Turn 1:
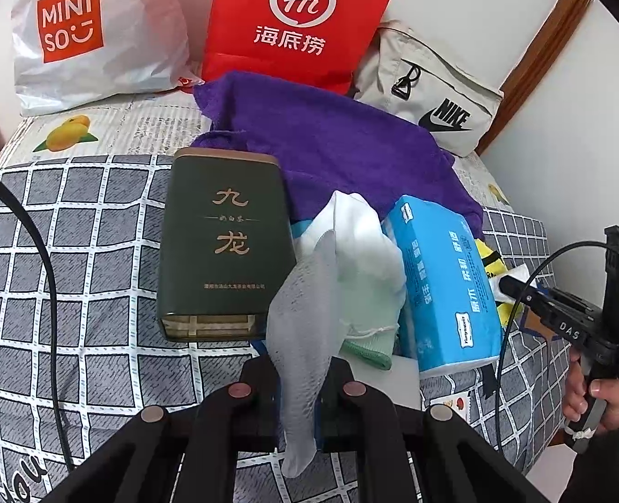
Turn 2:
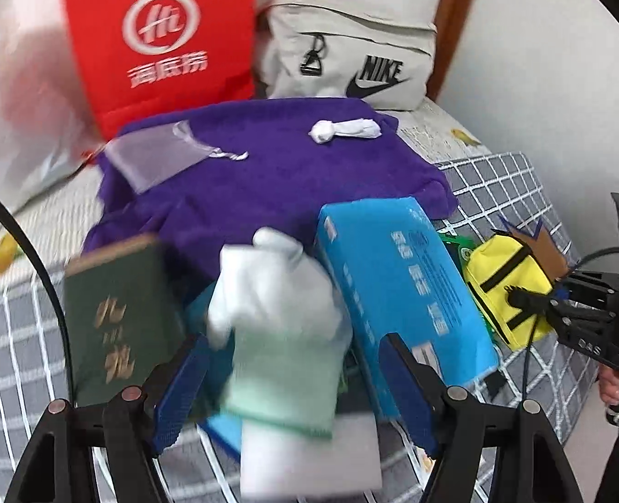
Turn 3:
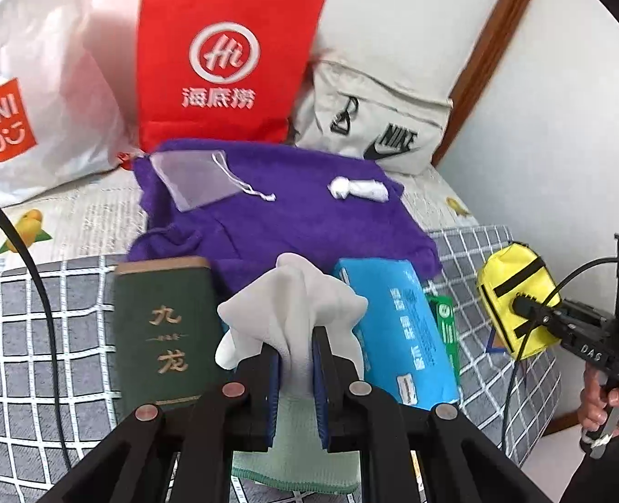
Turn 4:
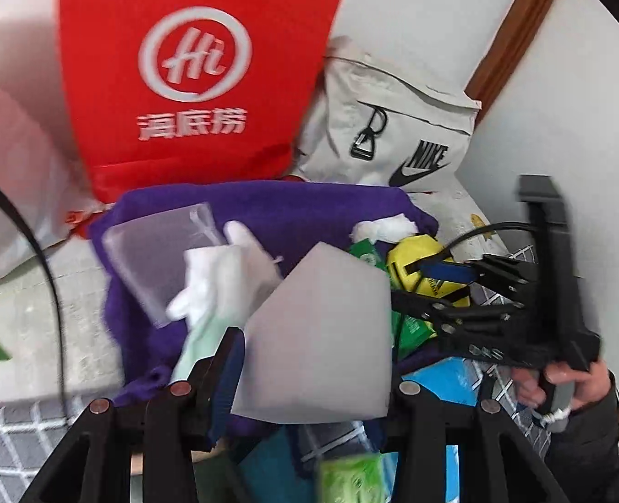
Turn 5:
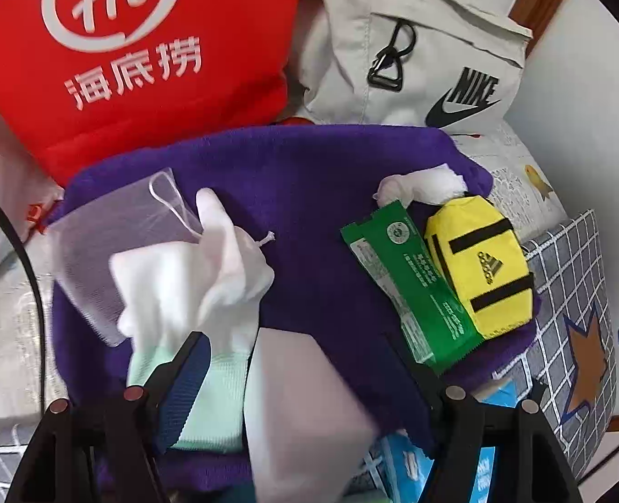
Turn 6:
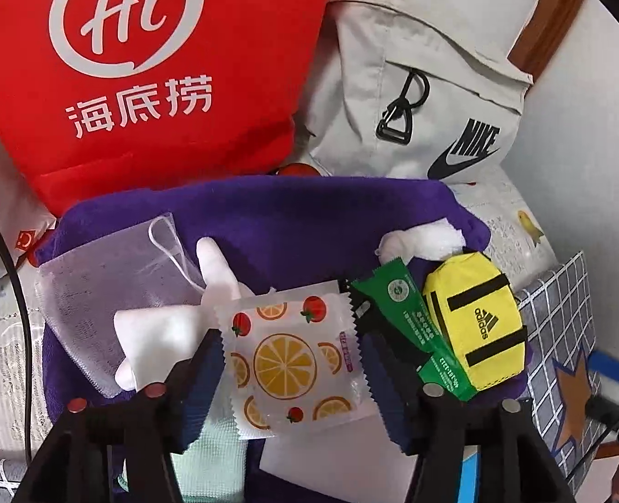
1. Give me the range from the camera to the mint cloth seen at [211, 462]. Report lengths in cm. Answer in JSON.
{"result_cm": 10.5}
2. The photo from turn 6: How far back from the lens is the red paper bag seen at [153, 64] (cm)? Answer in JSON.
{"result_cm": 11.2}
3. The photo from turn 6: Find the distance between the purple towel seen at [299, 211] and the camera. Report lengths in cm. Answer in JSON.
{"result_cm": 20.8}
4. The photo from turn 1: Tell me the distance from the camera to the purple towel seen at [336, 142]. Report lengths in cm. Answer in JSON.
{"result_cm": 33.9}
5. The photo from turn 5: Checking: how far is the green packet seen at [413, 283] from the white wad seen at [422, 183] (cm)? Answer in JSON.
{"result_cm": 8.6}
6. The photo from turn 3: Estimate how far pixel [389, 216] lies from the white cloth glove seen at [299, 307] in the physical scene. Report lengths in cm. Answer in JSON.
{"result_cm": 32.4}
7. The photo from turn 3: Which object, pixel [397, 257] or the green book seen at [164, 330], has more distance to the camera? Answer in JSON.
{"result": "pixel [397, 257]"}
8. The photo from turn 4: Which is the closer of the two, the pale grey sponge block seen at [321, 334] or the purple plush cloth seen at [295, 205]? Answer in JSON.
{"result": "pale grey sponge block"}
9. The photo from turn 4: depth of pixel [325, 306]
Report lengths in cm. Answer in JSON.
{"result_cm": 8.3}
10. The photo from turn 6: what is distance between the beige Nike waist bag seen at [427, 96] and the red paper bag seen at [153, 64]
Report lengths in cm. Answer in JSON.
{"result_cm": 19.5}
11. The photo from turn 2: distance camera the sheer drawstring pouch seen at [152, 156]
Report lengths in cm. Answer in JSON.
{"result_cm": 25.0}
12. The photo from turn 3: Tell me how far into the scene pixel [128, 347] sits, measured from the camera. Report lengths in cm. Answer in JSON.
{"result_cm": 14.4}
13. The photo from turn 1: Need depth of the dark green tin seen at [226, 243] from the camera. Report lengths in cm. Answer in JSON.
{"result_cm": 14.6}
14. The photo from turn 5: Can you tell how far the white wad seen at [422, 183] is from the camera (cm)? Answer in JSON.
{"result_cm": 21.5}
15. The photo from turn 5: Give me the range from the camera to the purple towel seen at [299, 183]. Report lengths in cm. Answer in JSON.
{"result_cm": 20.9}
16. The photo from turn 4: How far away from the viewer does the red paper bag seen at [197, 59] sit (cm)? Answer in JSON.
{"result_cm": 16.8}
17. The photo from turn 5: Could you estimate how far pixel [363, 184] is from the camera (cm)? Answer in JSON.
{"result_cm": 21.8}
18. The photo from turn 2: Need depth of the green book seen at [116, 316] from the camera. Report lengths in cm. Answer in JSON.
{"result_cm": 12.8}
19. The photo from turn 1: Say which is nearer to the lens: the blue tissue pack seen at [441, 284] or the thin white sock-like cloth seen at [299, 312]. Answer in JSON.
{"result": "thin white sock-like cloth"}
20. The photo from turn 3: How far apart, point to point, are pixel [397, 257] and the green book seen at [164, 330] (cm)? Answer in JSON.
{"result_cm": 27.6}
